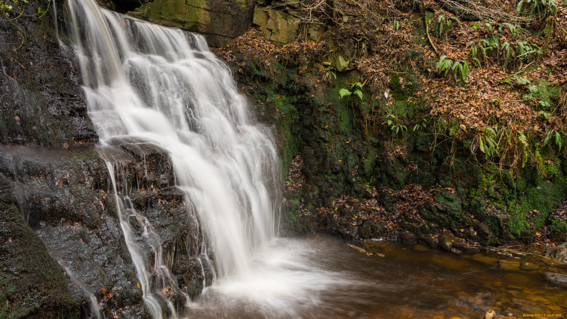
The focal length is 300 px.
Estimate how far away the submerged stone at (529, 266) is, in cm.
604.3
